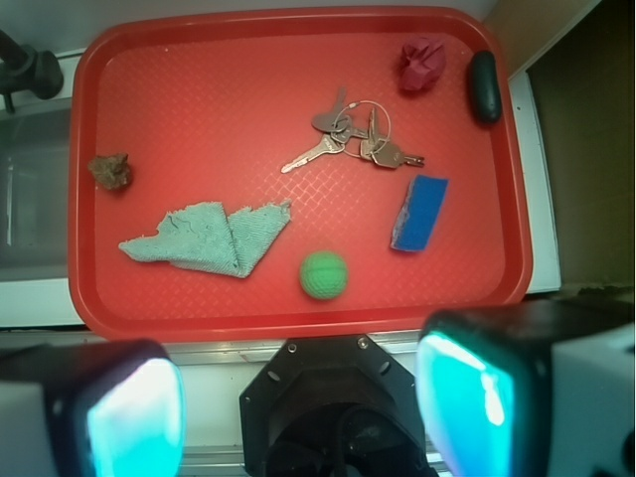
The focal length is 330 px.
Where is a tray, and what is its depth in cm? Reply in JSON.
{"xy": [248, 320], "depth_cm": 28.6}
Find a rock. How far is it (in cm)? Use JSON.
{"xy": [109, 171], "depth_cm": 27.2}
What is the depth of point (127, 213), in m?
0.296
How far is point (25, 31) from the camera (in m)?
0.287
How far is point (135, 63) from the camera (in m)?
0.310
